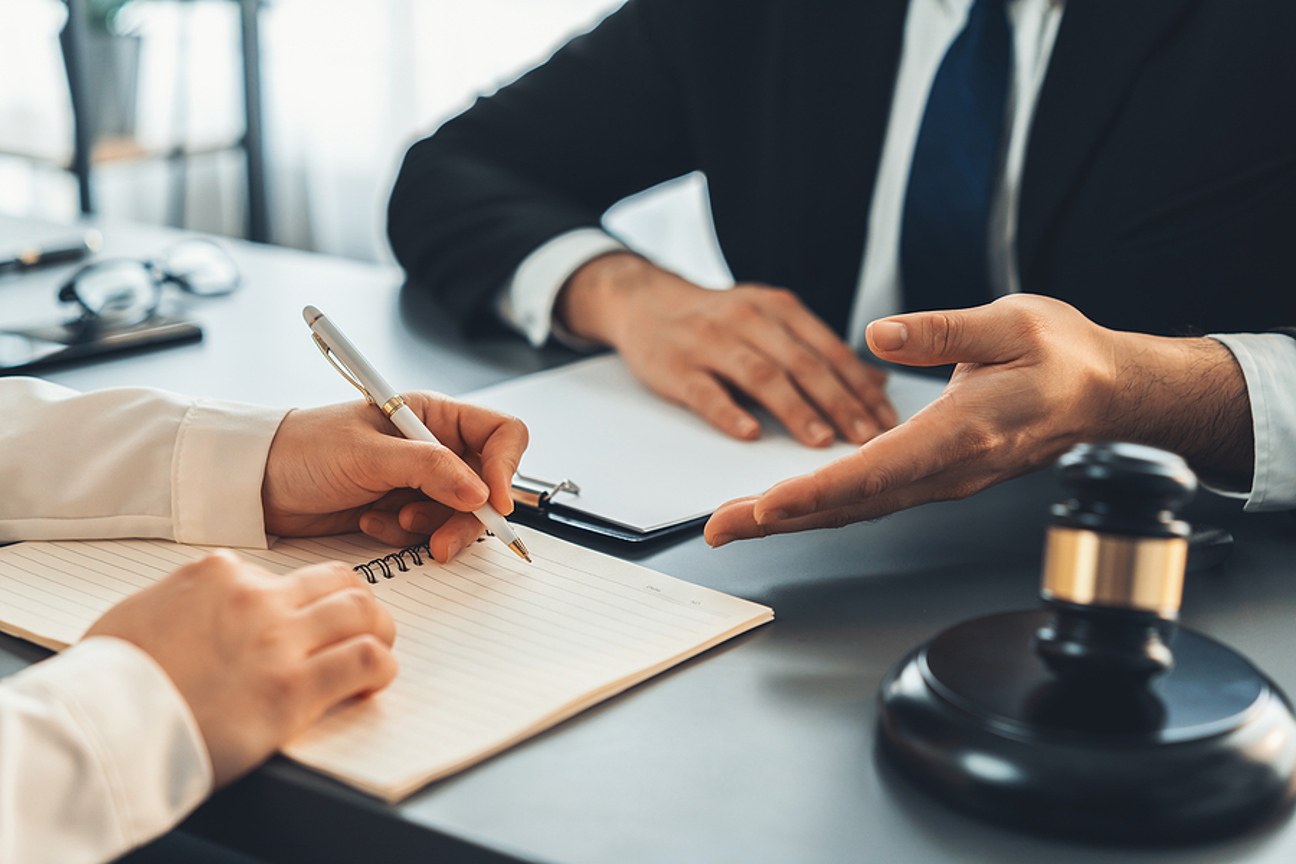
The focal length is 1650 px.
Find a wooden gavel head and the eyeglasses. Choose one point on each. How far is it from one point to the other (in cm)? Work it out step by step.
Wooden gavel head: at (1113, 565), depth: about 60.5 cm
Eyeglasses: at (147, 282), depth: about 114.5 cm
Gap across the image: about 54.1 cm
Depth gap = 114.5 - 60.5 = 54.0 cm
Straight-line distance = sqrt(gap across the image^2 + depth gap^2) = sqrt(54.1^2 + 54.0^2) = 76.4 cm
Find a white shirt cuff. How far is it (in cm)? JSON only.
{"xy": [222, 473], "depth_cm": 78.9}
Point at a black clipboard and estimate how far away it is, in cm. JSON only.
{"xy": [572, 517], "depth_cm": 84.0}
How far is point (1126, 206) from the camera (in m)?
1.095
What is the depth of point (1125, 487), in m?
0.598
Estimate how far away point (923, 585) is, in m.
0.773
